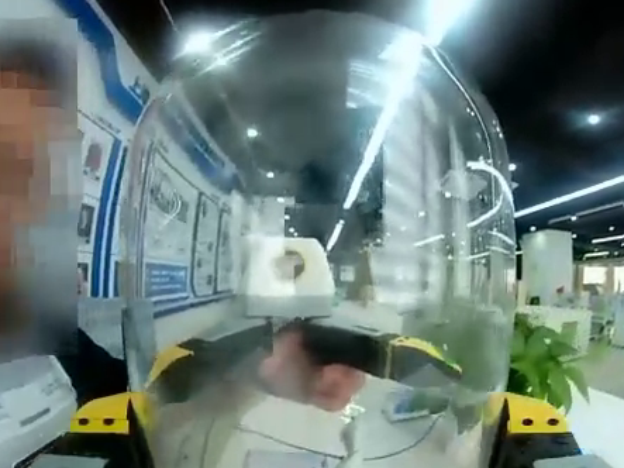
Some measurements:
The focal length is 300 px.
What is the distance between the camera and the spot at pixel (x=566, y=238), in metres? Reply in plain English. 4.44 m, roughly.
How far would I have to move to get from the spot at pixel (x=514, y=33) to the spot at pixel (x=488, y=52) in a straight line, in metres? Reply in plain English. Best guess: 0.32 m.
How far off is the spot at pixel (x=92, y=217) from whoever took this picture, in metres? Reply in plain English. Depth: 1.45 m.
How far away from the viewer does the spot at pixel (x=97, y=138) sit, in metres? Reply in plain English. The depth is 1.40 m.
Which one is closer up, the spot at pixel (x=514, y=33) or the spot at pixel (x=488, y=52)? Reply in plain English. The spot at pixel (x=514, y=33) is closer.
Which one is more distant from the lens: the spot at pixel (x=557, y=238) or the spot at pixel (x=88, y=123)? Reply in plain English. The more distant is the spot at pixel (x=557, y=238).
